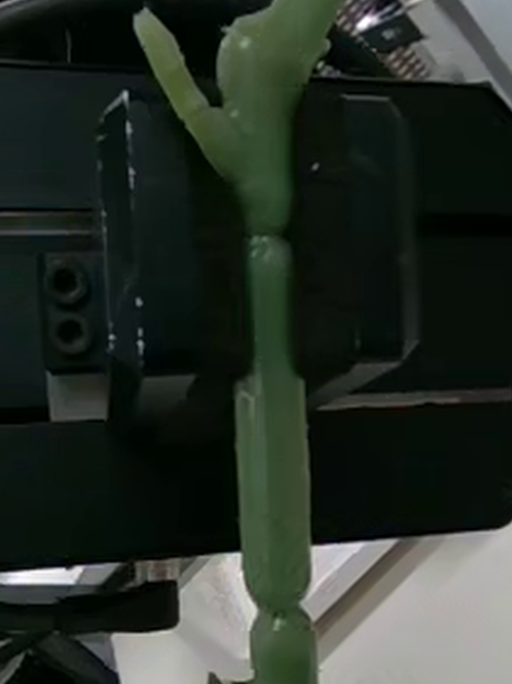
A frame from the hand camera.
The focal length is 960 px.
In this image, the depth of pixel (25, 221) is roughly 12.7 cm.
From pixel (292, 384) to pixel (25, 221) it is 4.9 cm.
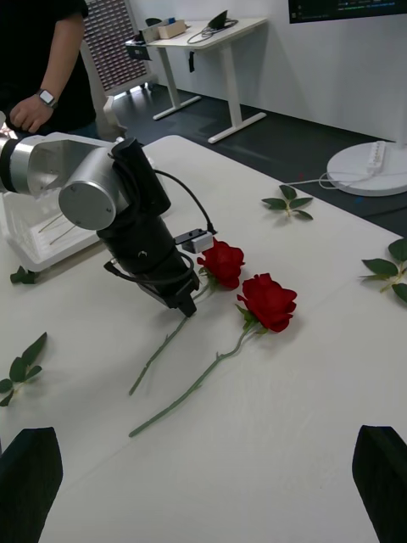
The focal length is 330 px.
In this image, the depth of the watch at (47, 97) is roughly 115.4 cm.
From pixel (317, 340) to the watch at (47, 97) it is 120.4 cm.
